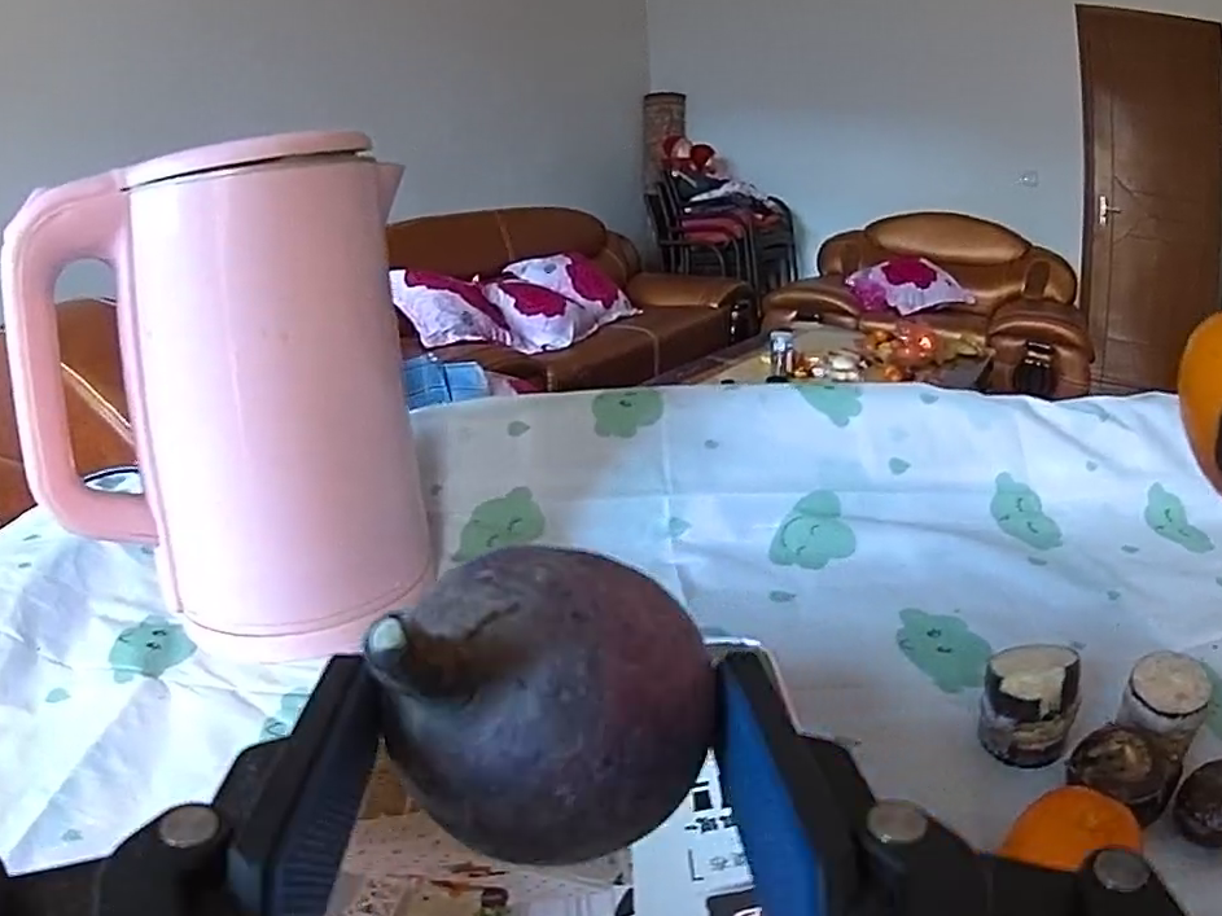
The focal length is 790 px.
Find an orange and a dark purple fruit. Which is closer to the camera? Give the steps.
Orange: pixel (1065, 827), depth ≈ 17.0 cm
Dark purple fruit: pixel (547, 686), depth ≈ 9.9 cm
Compare the depths: 9.9 < 17.0
Closer: dark purple fruit
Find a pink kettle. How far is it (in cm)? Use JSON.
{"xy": [280, 511], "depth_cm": 33.4}
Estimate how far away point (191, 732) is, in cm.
28.8
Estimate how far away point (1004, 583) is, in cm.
36.0
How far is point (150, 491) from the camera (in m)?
0.33
